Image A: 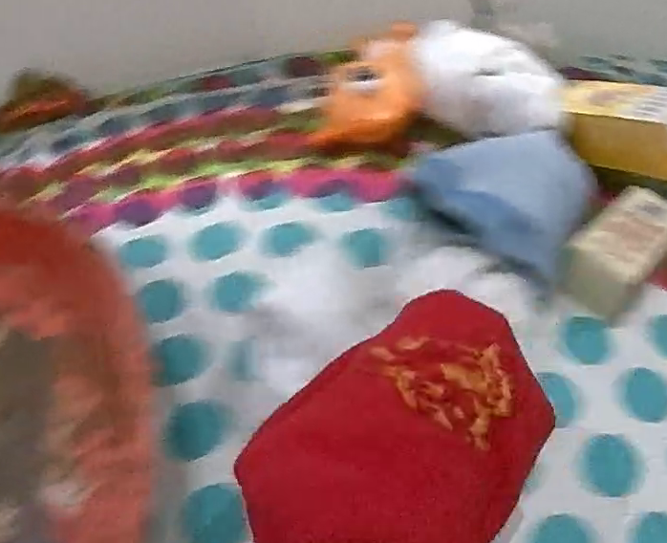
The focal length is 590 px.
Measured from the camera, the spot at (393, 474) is 8.7 cm away.
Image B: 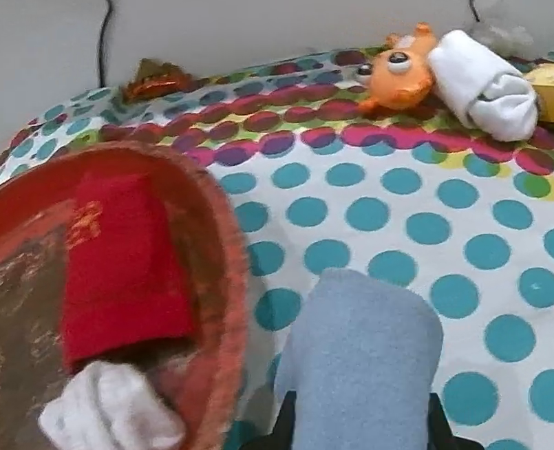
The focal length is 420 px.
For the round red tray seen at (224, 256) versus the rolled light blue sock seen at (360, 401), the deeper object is the round red tray.
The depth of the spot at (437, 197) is 22.6 cm.
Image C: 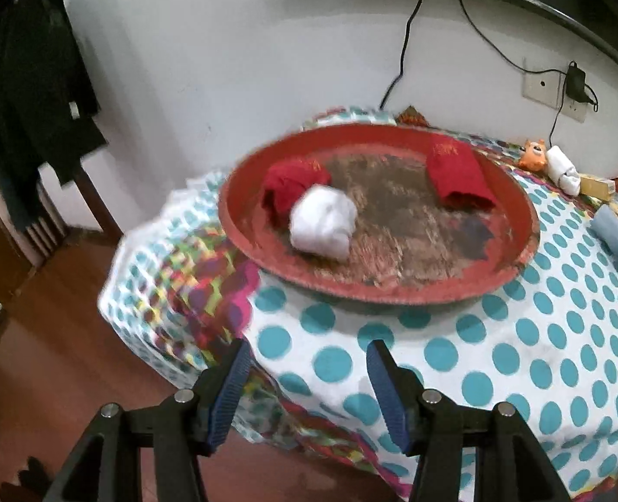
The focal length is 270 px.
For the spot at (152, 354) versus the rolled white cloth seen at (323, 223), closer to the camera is the rolled white cloth seen at (323, 223).
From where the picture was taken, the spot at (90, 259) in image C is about 131.4 cm away.
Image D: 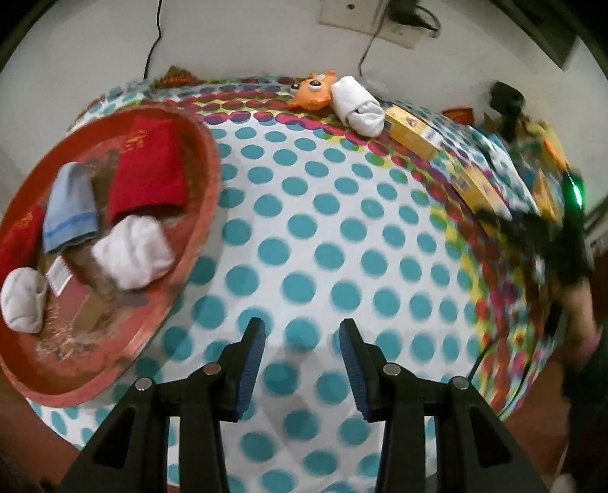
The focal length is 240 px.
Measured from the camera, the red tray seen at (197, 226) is 13.5 cm away.
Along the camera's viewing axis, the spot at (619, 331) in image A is 21.8 cm out.
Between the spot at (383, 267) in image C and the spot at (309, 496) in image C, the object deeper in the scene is the spot at (309, 496) in image C.
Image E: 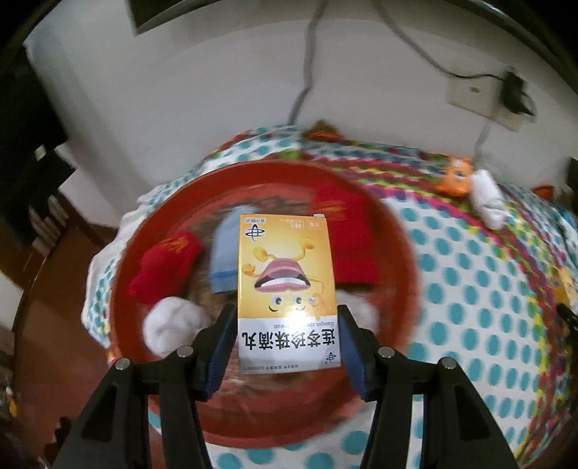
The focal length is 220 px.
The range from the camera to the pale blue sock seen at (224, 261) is 20.6 cm.
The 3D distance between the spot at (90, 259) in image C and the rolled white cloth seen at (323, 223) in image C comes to 183.2 cm.
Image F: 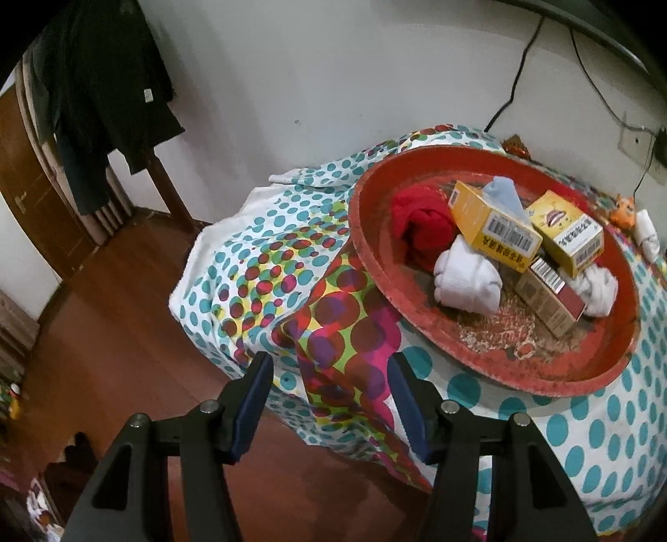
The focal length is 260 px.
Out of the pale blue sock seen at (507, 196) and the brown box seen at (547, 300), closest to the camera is the brown box.
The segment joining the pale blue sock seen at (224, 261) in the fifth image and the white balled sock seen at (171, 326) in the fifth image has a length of 7.9 cm.
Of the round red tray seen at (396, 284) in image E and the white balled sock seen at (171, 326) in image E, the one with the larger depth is the round red tray.
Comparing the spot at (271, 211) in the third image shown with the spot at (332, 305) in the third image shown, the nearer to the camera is the spot at (332, 305) in the third image shown.
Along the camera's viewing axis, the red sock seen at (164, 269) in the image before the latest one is 19.8 cm out.
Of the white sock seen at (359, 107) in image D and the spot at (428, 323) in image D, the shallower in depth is the spot at (428, 323) in image D.
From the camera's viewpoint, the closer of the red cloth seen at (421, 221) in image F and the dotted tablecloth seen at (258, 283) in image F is the red cloth.
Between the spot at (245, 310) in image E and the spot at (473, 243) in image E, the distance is 28.6 cm.
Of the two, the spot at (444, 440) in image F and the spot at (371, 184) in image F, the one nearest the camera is the spot at (444, 440) in image F.
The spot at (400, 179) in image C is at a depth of 29.9 cm.
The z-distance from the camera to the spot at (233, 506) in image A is 17.9 cm.
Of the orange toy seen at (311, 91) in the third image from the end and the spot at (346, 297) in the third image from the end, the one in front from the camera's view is the spot at (346, 297) in the third image from the end.
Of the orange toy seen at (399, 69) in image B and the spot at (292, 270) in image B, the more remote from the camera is the orange toy seen at (399, 69) in image B.
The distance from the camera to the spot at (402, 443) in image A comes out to 9.1 cm.
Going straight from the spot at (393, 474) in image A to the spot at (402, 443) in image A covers 0.6 cm.
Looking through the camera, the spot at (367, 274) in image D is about 18.1 cm away.
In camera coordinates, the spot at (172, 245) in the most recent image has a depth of 134.2 cm.
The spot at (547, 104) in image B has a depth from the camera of 23.6 cm.
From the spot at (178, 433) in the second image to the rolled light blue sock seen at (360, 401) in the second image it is 9.7 cm.
